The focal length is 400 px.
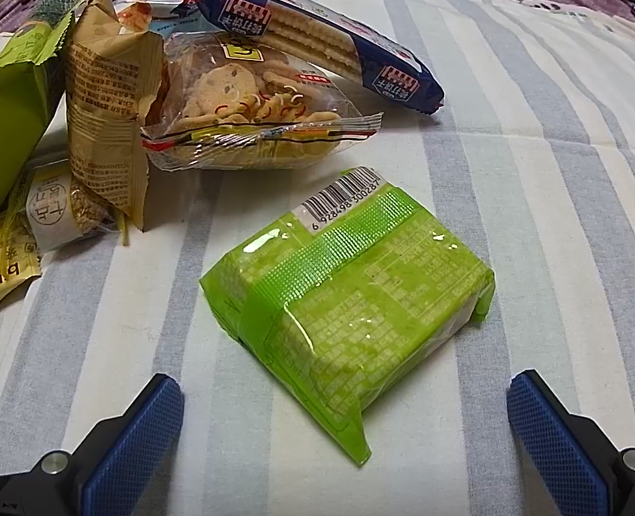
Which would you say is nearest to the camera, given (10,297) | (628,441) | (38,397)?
(628,441)

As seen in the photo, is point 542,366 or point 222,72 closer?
point 542,366

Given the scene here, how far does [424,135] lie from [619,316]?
11.3 centimetres

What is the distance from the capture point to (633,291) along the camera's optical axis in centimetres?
11.9

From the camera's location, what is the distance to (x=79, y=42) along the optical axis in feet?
0.365

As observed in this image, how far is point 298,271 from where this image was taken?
0.105 m

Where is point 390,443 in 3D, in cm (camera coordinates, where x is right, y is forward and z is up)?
(1.9, 10.0, -5.1)

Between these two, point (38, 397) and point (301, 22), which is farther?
point (301, 22)

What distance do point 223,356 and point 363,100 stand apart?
13.3 centimetres

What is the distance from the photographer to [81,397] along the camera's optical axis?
110 millimetres

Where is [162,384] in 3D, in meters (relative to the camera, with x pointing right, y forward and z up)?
(-0.043, 0.101, -0.034)

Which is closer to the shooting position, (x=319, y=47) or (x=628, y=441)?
(x=628, y=441)

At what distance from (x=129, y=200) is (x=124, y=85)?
0.152ft

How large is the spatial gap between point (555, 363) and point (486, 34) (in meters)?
0.254

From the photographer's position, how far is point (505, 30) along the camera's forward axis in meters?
0.261

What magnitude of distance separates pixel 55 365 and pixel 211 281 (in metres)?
0.069

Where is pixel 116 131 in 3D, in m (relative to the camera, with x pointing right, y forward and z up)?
(-0.071, 0.123, 0.044)

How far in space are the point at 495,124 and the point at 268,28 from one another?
115 mm

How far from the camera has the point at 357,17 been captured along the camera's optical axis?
273 millimetres

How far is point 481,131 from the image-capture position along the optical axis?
0.562 ft

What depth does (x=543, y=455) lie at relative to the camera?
77 mm

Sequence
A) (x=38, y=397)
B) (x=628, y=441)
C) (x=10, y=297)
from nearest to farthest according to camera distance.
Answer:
(x=628, y=441) < (x=38, y=397) < (x=10, y=297)

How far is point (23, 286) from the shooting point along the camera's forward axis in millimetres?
138
